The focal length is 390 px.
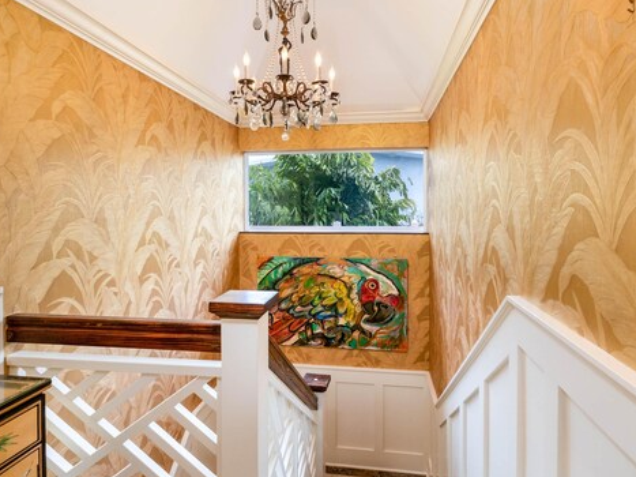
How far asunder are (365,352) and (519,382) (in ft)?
9.22

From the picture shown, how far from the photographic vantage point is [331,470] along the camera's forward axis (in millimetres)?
3904

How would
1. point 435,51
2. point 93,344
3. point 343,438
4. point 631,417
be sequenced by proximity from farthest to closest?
point 343,438 > point 435,51 > point 93,344 > point 631,417

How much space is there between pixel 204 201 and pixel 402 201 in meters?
1.90

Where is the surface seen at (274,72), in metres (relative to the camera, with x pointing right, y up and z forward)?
(-0.37, 1.41, 3.24)

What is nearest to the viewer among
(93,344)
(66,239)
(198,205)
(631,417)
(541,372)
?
(631,417)

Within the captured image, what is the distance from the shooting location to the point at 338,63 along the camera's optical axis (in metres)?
3.18

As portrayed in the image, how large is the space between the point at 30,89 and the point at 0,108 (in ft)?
0.57

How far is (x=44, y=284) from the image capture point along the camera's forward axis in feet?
5.93

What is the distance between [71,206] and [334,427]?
321cm

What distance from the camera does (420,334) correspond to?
3797 millimetres

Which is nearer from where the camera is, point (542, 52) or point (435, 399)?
point (542, 52)

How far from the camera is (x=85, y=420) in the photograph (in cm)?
149

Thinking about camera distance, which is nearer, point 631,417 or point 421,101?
point 631,417

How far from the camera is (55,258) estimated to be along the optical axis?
1855 millimetres

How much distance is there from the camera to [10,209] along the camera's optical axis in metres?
1.62

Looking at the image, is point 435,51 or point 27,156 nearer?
point 27,156

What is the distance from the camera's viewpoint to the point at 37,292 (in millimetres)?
1780

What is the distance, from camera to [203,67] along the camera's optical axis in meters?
2.80

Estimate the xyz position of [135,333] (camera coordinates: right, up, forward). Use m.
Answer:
(-0.64, -0.33, 1.40)

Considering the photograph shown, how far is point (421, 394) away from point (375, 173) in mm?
2192

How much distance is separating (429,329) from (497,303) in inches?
90.7

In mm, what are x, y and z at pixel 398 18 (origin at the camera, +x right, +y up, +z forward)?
(533, 1457, 2469)
